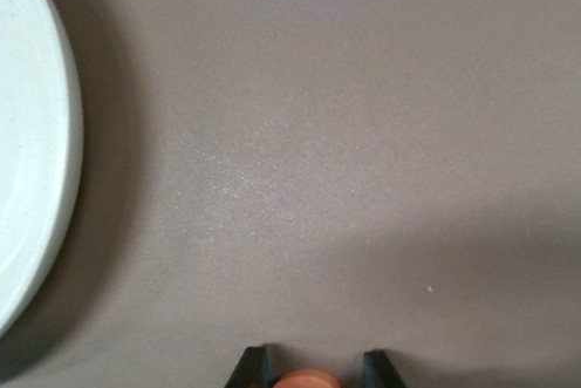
gripper aim correction toward the cream-white plate @ <25, 82> (inches): left 4.4 and up 4.2
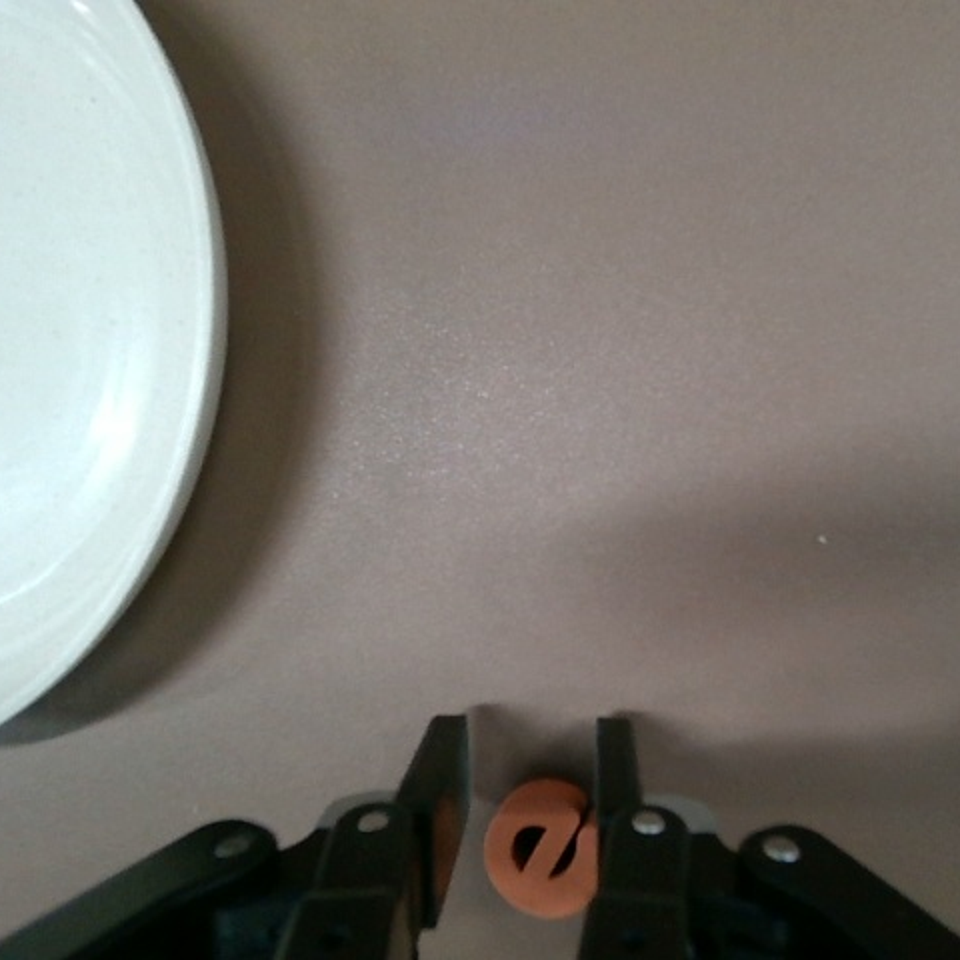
gripper aim correction toward the cream-white plate @ <81, 229> (inches): left 4.1 and up 4.6
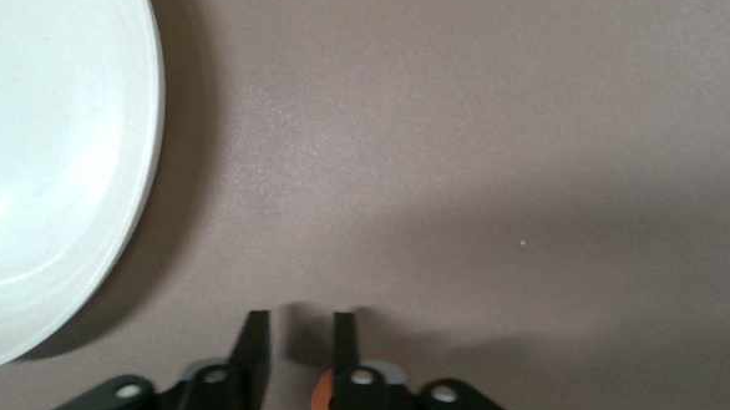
gripper aim correction toward the cream-white plate @ <47, 64> (inches): left 4.1 and up 3.8
